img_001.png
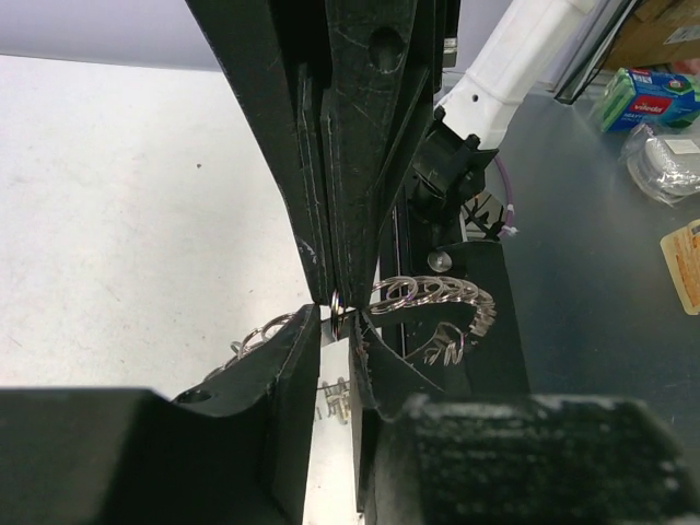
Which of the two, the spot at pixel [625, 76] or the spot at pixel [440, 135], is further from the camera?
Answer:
The spot at pixel [625, 76]
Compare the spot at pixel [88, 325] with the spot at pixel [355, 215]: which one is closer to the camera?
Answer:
The spot at pixel [355, 215]
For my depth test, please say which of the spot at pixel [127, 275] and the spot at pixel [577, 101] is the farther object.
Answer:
The spot at pixel [577, 101]
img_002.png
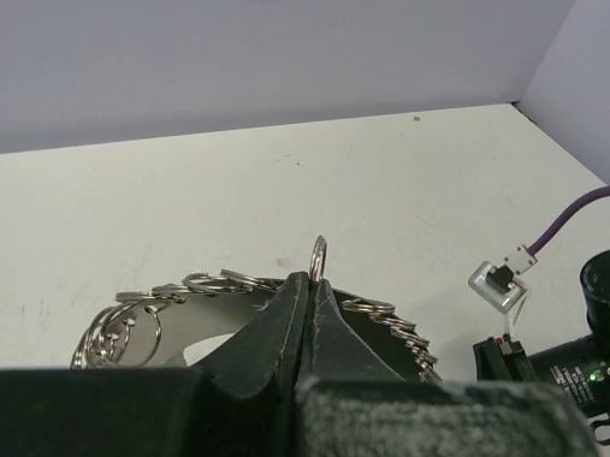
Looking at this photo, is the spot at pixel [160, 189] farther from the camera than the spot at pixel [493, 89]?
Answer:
No
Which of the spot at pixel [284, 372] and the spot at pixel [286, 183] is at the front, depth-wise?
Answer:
The spot at pixel [284, 372]
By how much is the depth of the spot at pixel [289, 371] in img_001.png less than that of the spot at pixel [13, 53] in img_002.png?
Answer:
17.2 in
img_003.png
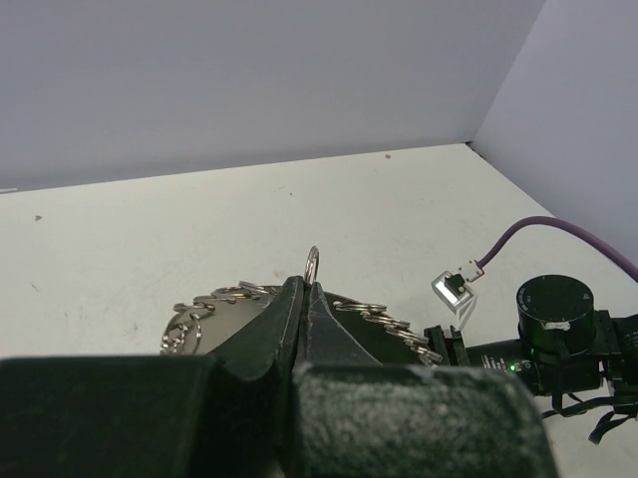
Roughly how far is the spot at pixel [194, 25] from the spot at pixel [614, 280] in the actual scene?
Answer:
31.7 in
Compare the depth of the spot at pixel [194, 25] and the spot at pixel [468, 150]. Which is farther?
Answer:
The spot at pixel [468, 150]
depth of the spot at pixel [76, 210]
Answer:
22.0 in
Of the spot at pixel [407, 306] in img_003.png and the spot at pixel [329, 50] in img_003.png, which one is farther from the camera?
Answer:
The spot at pixel [329, 50] in img_003.png
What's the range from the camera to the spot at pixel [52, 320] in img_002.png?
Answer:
17.6 in
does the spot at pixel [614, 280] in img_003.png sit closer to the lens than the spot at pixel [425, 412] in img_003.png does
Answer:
No
